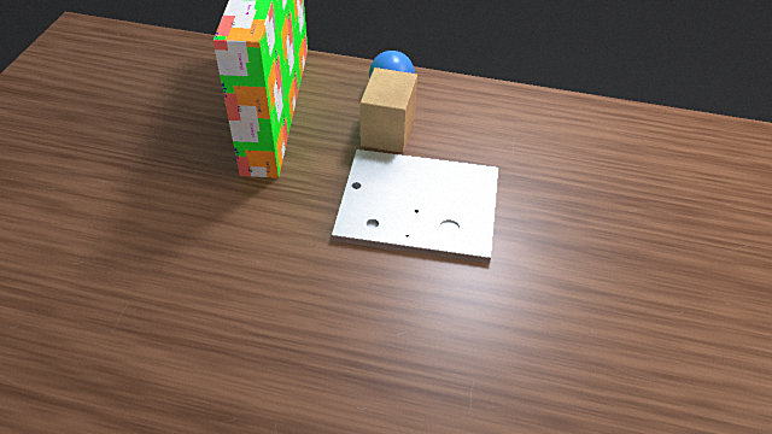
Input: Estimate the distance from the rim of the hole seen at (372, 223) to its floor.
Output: around 0.2 inches
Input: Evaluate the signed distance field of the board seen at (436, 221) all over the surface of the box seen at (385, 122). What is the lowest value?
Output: around 0.5 inches
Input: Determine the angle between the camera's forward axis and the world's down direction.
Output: around 42°
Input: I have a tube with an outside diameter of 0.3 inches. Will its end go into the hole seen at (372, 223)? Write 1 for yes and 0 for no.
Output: 1
